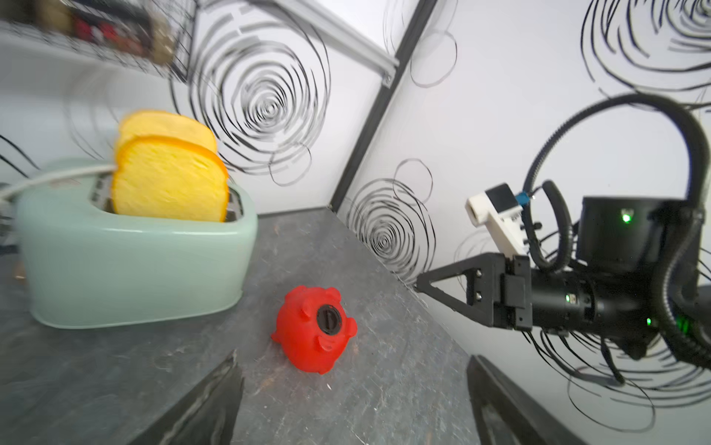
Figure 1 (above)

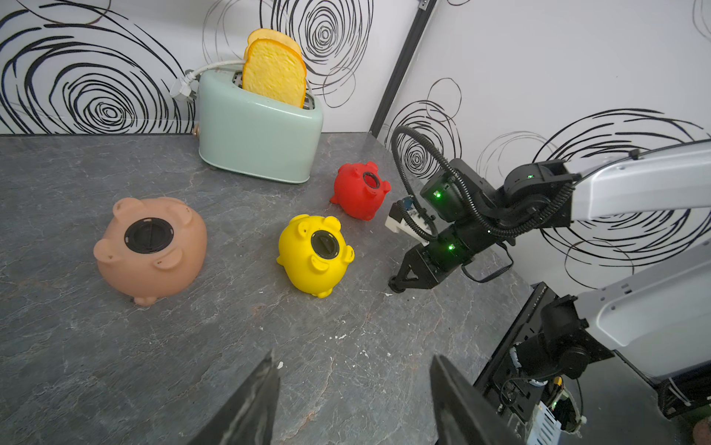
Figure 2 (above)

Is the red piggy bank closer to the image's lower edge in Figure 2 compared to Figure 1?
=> No.
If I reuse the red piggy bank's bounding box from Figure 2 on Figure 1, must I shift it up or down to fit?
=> Down.
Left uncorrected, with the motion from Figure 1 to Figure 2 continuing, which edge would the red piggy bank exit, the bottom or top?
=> Top.
